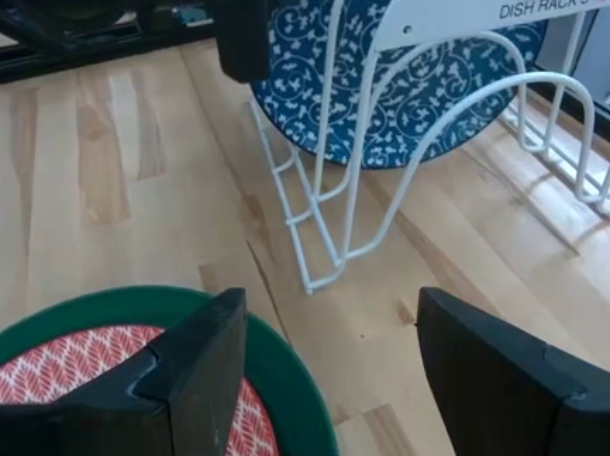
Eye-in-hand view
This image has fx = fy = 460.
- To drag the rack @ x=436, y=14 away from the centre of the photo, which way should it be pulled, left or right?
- Right
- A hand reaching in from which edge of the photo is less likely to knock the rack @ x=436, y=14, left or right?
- Left
